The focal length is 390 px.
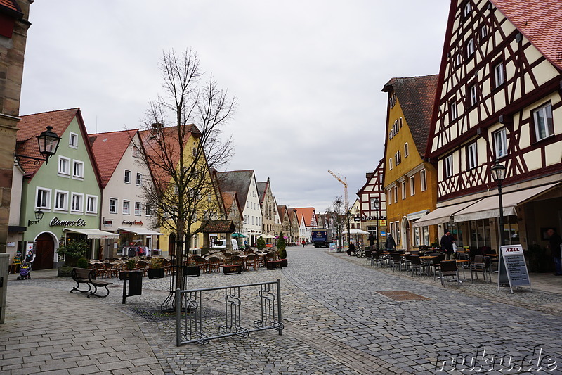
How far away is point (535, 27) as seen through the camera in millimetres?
16578

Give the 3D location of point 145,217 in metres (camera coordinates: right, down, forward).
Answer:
(-13.25, 2.88, 38.31)

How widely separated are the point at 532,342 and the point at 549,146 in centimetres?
1058

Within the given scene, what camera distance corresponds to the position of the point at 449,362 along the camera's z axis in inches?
220

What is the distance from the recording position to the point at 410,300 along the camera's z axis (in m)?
10.8

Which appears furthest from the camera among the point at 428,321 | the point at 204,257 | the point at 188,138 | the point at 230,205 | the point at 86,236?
the point at 230,205

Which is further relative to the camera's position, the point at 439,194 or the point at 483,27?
the point at 439,194

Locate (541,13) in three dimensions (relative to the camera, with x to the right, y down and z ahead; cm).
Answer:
(1190, -796, 1797)

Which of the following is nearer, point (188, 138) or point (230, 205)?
point (188, 138)

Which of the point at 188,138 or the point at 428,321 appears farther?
the point at 188,138

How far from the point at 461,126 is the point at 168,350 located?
2045cm

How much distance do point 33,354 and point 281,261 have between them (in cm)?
1869

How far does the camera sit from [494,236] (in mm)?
19578

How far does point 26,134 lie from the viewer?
28938 mm

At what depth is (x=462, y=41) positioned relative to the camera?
862 inches

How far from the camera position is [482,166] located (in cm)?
1959

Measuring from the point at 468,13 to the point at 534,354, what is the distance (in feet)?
67.2

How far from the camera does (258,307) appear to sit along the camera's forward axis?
1061 cm

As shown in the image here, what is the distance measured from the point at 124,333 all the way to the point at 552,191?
1501 cm

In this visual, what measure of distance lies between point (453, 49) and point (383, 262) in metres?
14.1

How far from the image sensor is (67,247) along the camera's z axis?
20250 mm

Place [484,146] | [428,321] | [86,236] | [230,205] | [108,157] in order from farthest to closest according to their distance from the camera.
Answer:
[230,205] > [108,157] > [86,236] > [484,146] > [428,321]

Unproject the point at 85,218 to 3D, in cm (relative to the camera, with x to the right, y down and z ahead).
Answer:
(-1517, 240, 3048)
